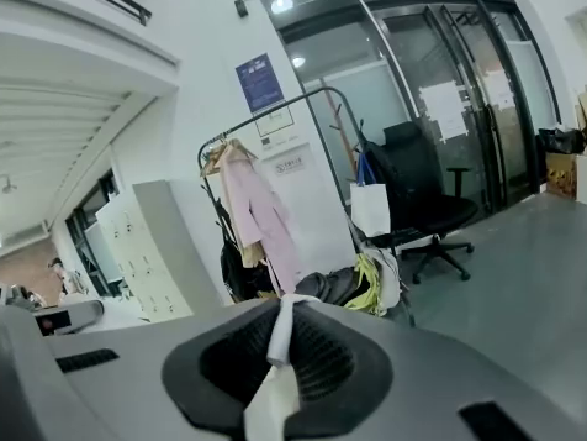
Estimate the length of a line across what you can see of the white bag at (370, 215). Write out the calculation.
Real span ≈ 27.6 cm
Edges: (368, 185), (372, 236)
Span in pixels = √((372 - 368)² + (236 - 185)²) = 51 px
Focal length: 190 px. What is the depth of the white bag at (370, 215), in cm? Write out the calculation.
Distance = focal length · real span / span in pixels = 190 · 27.6 / 51 = 102.8 cm
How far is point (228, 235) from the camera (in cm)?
131.7
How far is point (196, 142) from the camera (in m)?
1.638
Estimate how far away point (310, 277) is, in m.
1.324
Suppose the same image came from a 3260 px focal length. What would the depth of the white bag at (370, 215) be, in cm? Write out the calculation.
Distance = focal length · real span / span in pixels = 3260 · 27.6 / 51 = 1764.2 cm
